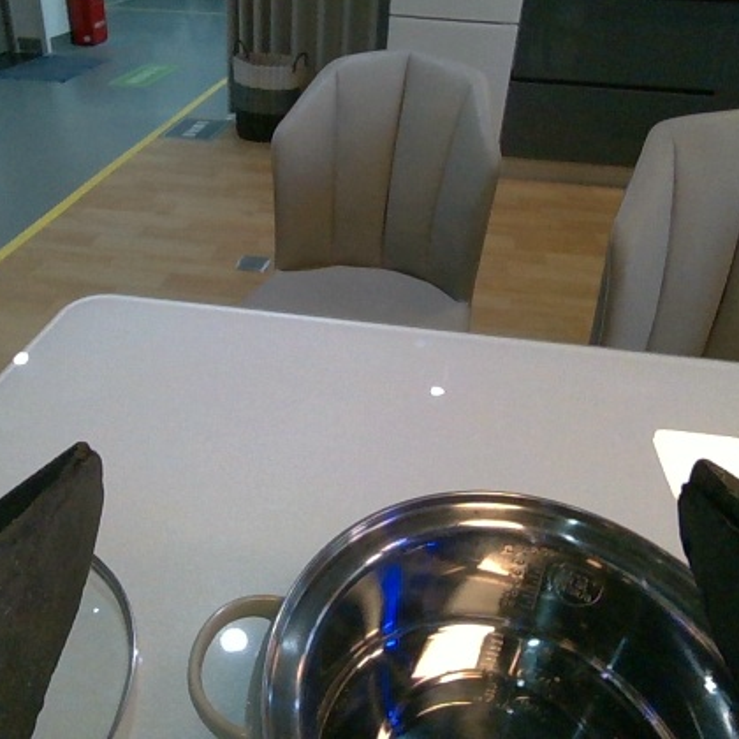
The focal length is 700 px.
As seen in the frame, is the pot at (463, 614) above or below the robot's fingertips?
below

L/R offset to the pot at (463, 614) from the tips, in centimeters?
right by 6.8 cm

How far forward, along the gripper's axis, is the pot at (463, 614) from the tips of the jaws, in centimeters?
17.6 cm

